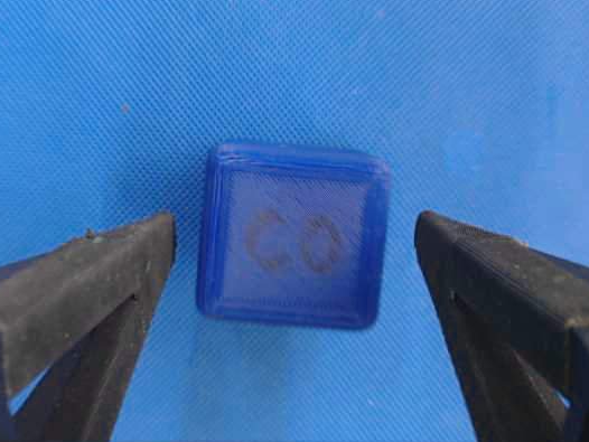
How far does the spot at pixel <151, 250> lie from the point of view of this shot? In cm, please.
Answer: Roughly 14.7 cm.
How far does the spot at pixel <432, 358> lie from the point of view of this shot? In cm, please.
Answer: Roughly 18.2 cm.
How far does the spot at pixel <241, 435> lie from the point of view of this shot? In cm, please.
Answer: Roughly 18.6 cm.
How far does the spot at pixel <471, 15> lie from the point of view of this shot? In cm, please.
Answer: Roughly 17.4 cm.
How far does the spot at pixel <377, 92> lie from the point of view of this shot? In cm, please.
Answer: Roughly 17.5 cm.
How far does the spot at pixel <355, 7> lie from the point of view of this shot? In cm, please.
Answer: Roughly 17.2 cm.
